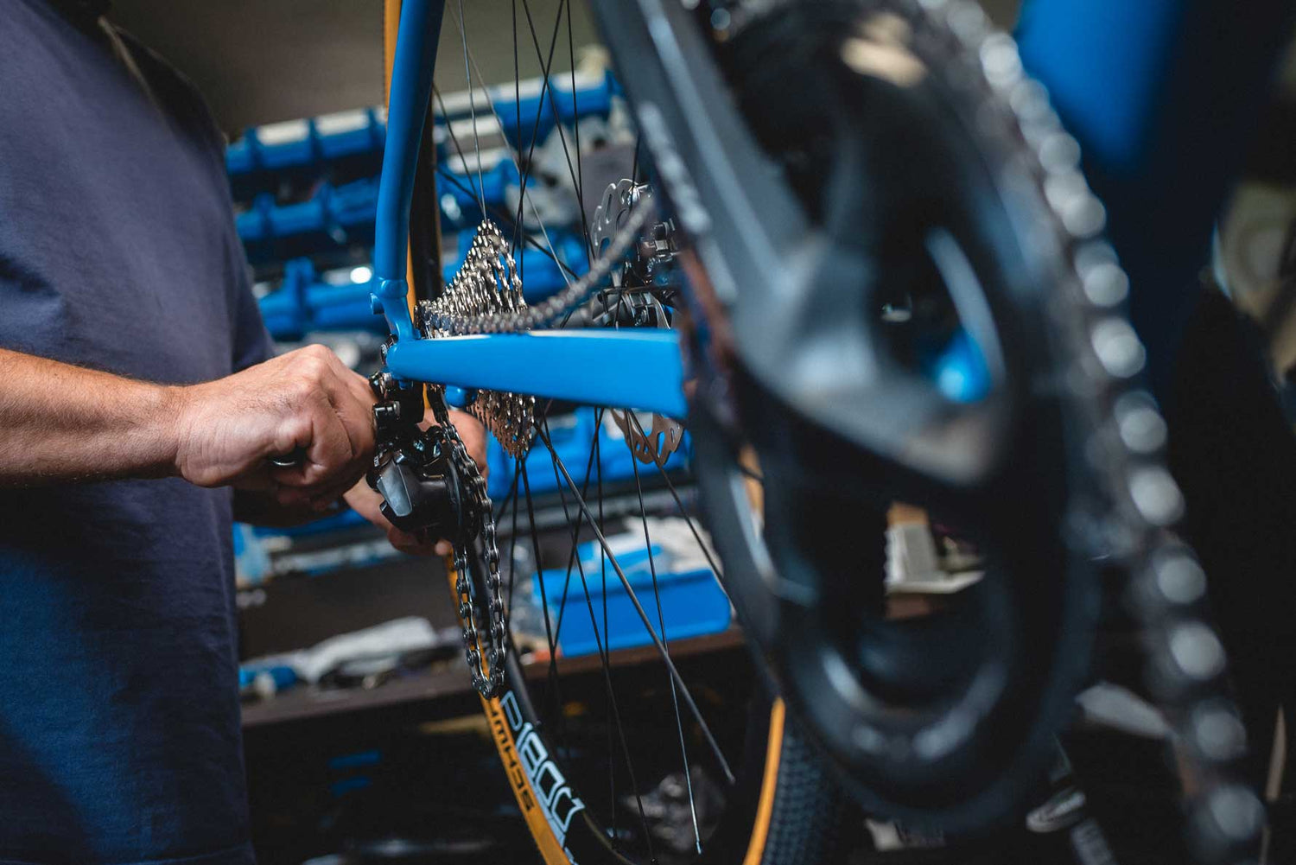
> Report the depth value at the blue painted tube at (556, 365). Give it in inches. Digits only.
15.7
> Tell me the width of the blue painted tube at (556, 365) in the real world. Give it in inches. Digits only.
1.1
